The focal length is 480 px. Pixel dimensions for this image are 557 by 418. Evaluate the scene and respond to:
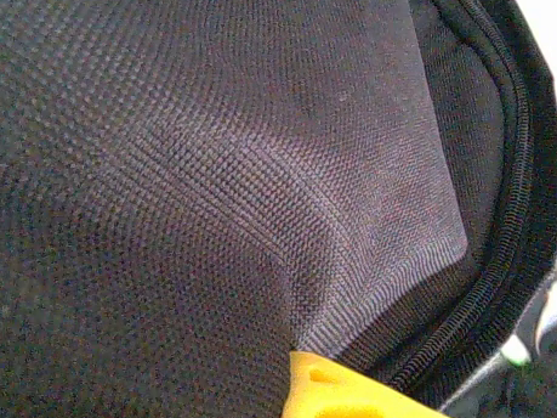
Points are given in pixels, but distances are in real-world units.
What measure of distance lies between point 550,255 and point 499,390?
0.39 m

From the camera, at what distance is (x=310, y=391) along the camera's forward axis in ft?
0.25

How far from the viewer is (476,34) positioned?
0.676ft

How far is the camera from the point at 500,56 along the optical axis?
20.2cm

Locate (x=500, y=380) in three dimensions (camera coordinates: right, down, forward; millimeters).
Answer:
(228, 176, 495)

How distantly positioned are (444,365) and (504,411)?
1.402 feet

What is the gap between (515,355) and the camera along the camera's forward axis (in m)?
0.50

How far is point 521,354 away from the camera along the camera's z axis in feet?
1.66

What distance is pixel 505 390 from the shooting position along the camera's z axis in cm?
48.9

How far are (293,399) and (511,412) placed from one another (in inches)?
20.15

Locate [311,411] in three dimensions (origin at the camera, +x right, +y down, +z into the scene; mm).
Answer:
(5, 30, 71)

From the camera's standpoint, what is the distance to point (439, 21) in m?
0.21

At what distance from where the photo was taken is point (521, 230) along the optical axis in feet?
0.57

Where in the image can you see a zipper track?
(510, 216)
